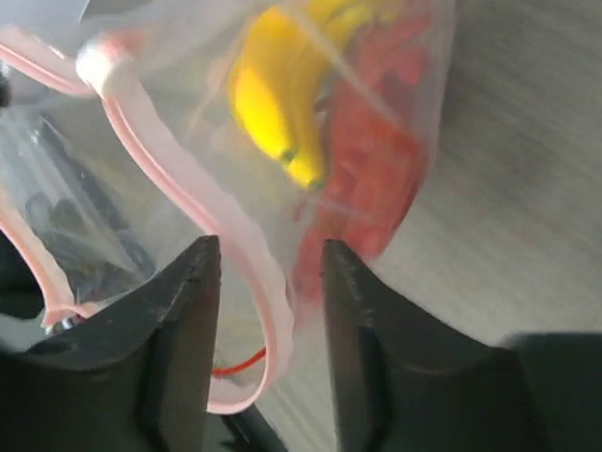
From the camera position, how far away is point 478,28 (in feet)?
1.239

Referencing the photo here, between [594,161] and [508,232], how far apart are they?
6.8 cm

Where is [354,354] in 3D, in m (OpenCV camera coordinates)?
(0.007, 0.017, 0.073)

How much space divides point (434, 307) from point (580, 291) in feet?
0.310

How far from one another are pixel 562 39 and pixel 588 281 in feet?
0.503

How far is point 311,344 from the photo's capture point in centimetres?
45.6

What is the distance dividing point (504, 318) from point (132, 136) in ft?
0.939

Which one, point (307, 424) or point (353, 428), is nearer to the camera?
point (353, 428)

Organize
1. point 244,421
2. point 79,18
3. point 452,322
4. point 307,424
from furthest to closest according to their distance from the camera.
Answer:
point 79,18 → point 244,421 → point 307,424 → point 452,322

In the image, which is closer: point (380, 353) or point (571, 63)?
point (380, 353)

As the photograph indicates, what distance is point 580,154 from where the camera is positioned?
1.126 ft

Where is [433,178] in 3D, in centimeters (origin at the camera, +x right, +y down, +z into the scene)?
(9.5, -3.5, 39.6)

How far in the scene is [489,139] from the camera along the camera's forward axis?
0.374 metres

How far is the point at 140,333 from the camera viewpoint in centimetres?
8.1

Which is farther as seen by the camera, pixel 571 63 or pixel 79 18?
pixel 79 18

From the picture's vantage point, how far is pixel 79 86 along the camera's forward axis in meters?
0.184

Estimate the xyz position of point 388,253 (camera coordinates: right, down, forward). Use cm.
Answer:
(6.5, 2.0, 41.6)

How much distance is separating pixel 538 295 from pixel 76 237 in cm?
27.9

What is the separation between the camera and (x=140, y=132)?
0.173 meters

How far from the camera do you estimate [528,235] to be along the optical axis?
0.361 m

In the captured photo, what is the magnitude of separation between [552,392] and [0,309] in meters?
0.566

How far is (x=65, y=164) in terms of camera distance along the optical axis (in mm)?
248

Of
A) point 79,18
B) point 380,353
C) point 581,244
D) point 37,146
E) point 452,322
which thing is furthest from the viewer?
point 79,18
